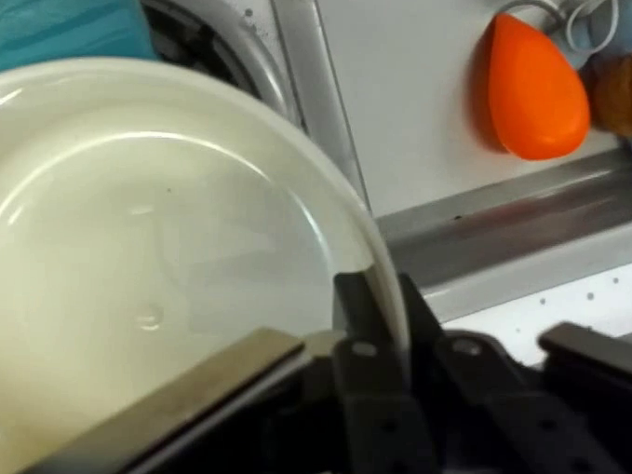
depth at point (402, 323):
0.14 m
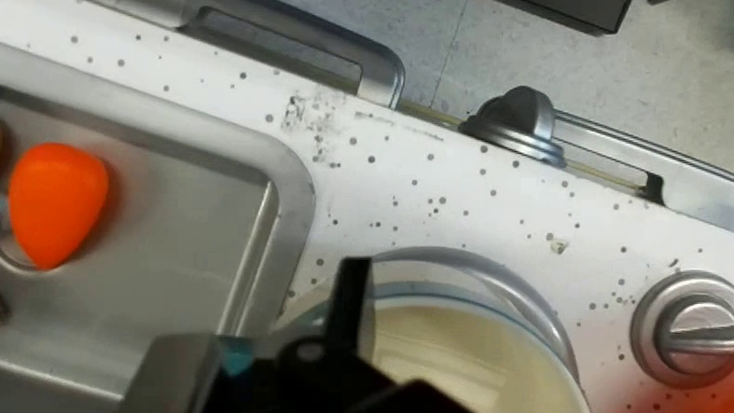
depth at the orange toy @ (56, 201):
0.33 m
